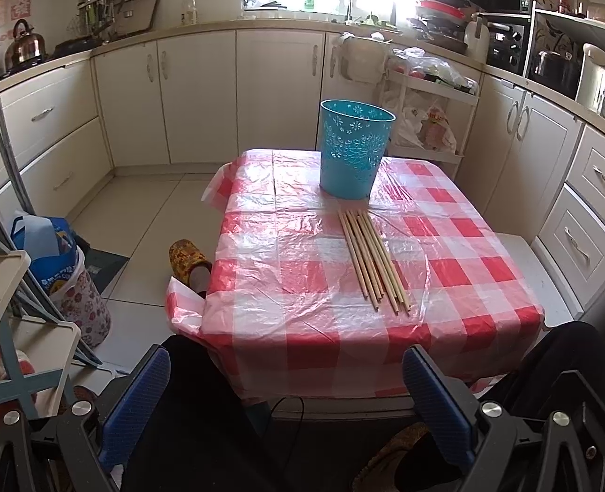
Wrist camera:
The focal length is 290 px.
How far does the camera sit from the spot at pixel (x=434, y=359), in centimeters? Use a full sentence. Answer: Along the camera's viewing axis, the spot at pixel (x=434, y=359) is 31.5 cm out.
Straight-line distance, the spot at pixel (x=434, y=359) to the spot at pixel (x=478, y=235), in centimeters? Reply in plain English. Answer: Straight-line distance, the spot at pixel (x=434, y=359) to the spot at pixel (x=478, y=235): 28.4 cm.
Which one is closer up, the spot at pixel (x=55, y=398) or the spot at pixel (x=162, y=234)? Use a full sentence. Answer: Between the spot at pixel (x=55, y=398) and the spot at pixel (x=162, y=234), the one more in the foreground is the spot at pixel (x=55, y=398).
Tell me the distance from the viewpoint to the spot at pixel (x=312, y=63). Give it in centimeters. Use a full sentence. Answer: As far as I can tell, the spot at pixel (x=312, y=63) is 106.8 cm from the camera.
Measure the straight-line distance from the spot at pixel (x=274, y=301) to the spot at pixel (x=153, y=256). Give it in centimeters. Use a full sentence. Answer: Between the spot at pixel (x=274, y=301) and the spot at pixel (x=153, y=256), the distance is 82.6 cm.
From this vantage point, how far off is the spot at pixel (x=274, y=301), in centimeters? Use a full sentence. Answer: The depth of the spot at pixel (x=274, y=301) is 32.5 cm.
